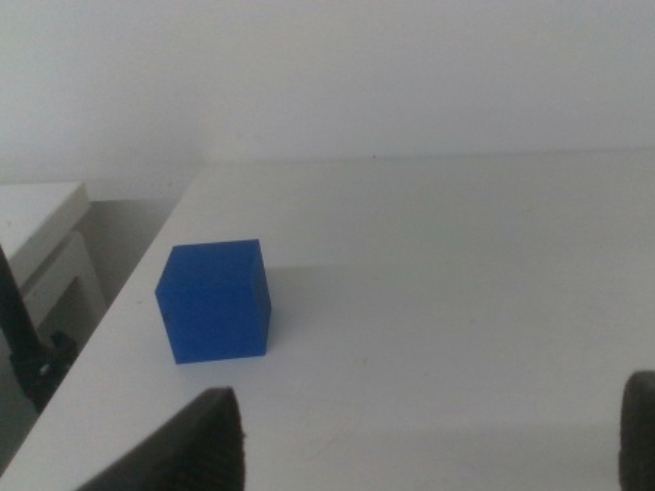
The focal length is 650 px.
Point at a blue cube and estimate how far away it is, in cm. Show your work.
Pixel: (215, 301)
Opposite edges: (207, 244), (219, 359)
Apparent size = √((219 − 207)² + (359 − 244)²) = 116 px
Real size ≈ 6.9 cm
Distance = focal length × real size / apparent size = 650 × 6.9 / 116 = 38.7 cm
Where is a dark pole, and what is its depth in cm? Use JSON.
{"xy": [3, 303], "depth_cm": 46.2}
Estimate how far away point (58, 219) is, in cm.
56.4
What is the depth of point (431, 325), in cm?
40.5
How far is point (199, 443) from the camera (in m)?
0.097
